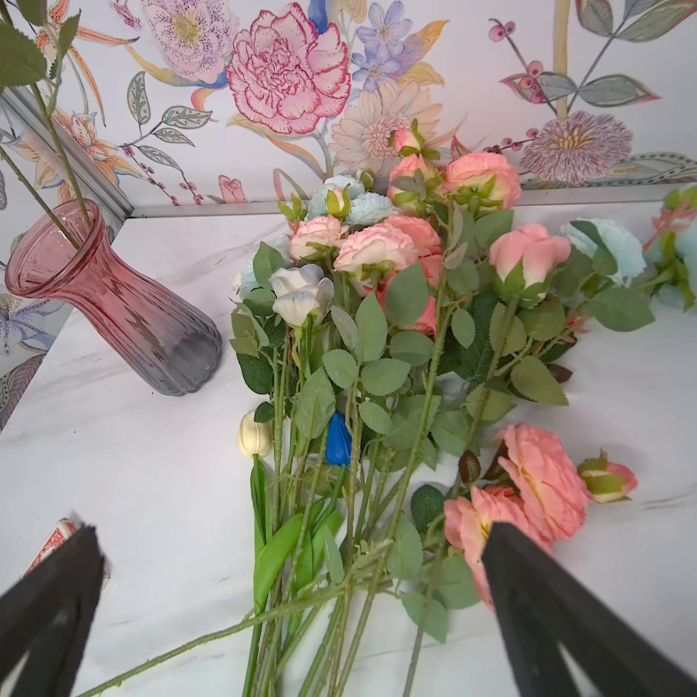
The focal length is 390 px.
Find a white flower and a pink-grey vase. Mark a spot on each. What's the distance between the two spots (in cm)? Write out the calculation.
White flower: at (301, 286), depth ~ 36.5 cm
Pink-grey vase: at (154, 327), depth ~ 39.4 cm
Difference in the image plane ~ 15.2 cm
Depth difference = 39.4 - 36.5 = 2.9 cm
Total distance = sqrt(difference in the image plane**2 + depth difference**2) = sqrt(15.2**2 + 2.9**2) = 15.5 cm
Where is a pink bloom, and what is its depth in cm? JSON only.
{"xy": [289, 74], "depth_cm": 42.8}
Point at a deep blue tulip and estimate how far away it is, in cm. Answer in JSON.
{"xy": [340, 441], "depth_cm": 33.9}
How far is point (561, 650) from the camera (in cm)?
7.9
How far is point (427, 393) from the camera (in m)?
0.318
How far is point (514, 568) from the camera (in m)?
0.086
